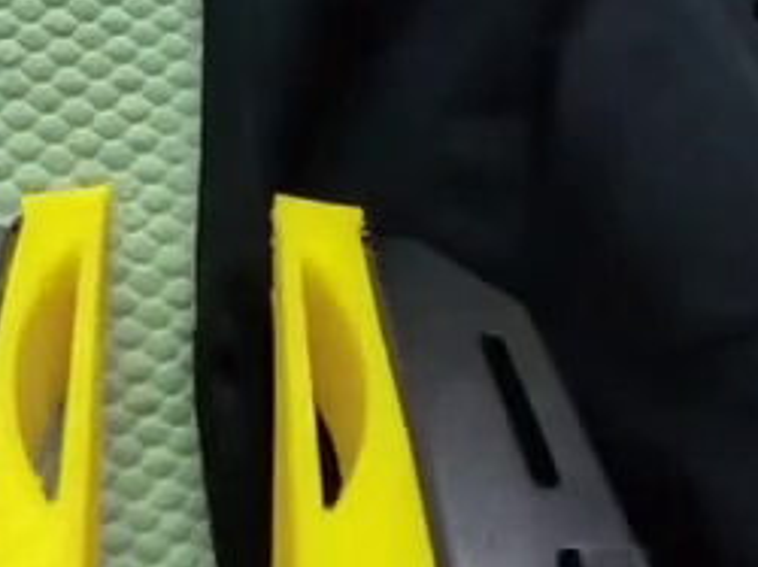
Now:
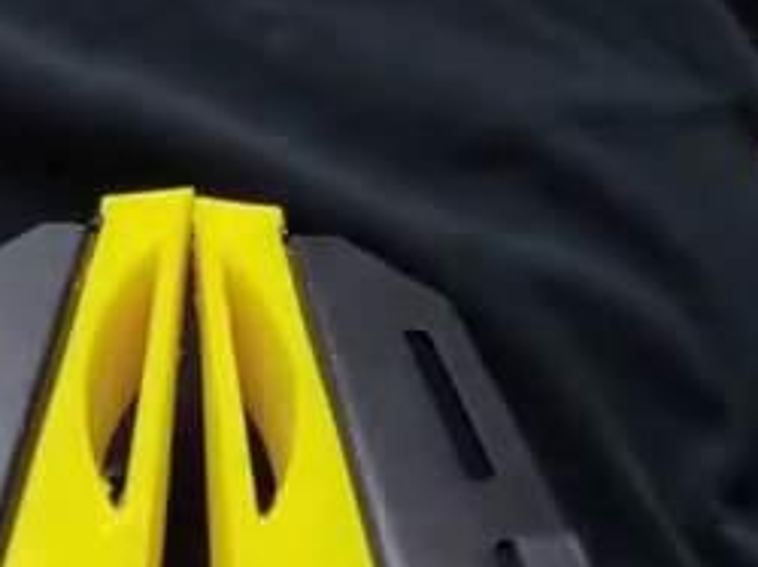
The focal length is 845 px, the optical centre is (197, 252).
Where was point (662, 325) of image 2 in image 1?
out of view
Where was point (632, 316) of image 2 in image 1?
out of view
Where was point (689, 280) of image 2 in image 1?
out of view
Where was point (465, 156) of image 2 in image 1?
out of view
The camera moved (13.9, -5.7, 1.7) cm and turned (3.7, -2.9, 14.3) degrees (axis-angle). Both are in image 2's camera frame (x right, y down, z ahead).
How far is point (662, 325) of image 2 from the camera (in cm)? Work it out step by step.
Match in image 1: out of view, so can't triangulate
Depth by eye: about 20.3 cm
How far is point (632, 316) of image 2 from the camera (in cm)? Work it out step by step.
Match in image 1: out of view, so can't triangulate
Depth by eye: about 20.3 cm
